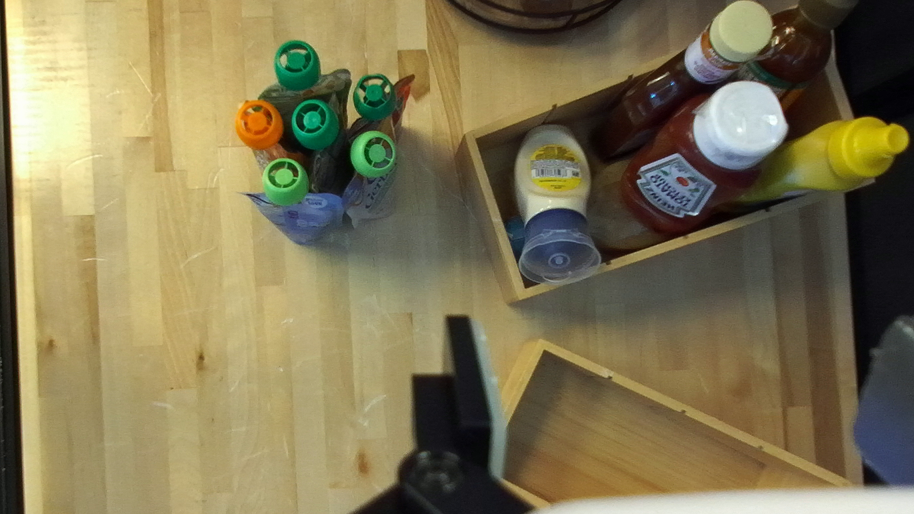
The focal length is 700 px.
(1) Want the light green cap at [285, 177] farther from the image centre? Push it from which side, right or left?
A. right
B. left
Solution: A
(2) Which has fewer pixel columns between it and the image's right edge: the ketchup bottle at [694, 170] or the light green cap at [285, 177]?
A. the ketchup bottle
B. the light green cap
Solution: A
